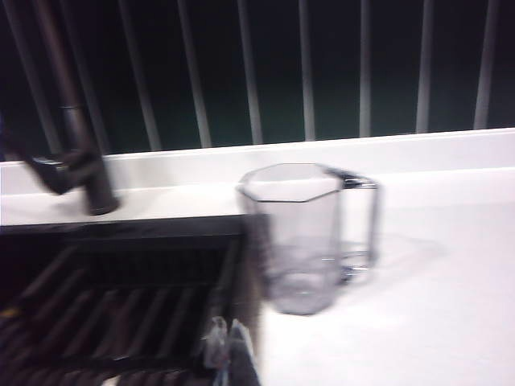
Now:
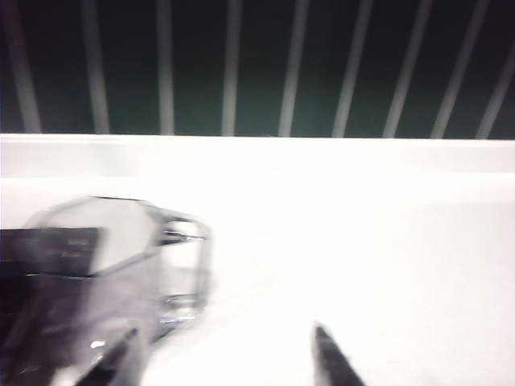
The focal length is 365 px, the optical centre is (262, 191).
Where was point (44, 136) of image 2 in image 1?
[215, 149]
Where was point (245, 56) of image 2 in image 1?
[380, 62]
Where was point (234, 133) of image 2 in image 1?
[371, 134]
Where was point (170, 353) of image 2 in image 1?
[351, 299]
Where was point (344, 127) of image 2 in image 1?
[485, 119]
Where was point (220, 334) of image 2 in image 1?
[394, 288]
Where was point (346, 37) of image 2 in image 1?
[480, 30]
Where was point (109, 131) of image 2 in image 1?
[263, 142]
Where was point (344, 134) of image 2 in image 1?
[487, 125]
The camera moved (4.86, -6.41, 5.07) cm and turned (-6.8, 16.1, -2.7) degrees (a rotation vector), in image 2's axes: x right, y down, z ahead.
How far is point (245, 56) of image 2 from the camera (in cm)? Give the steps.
Match in image 1: (380, 62)
Lens distortion: small
With the camera's turn undone = (380, 62) rotated by (6.8, -16.1, 2.7) degrees = (283, 22)
Parallax in x = 283 − 245 = 38 px
Pixels from centre = 283 − 262 = 21 px
Depth = (focal length × move right − pixels from centre × move ahead) ÷ parallax = (365 × 4.86 − 21 × 5.07) ÷ 38 = (1773.9 − 106.47) ÷ 38 = 1667.43 ÷ 38 = 43.9 cm
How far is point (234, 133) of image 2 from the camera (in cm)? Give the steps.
Match in image 1: (371, 134)
Lens distortion: small
With the camera's turn undone = (371, 134) rotated by (6.8, -16.1, 2.7) degrees = (270, 95)
Parallax in y = 95 − 133 = -38 px
Pixels from centre = 95 − 191 = -96 px
Depth = (focal length × move down − pixels from centre × move ahead) ÷ parallax = (365 × (-6.41) − (-96) × 5.07) ÷ (-38) = (-2339.65 − (-486.72)) ÷ (-38) = -1852.93 ÷ (-38) = 48.8 cm
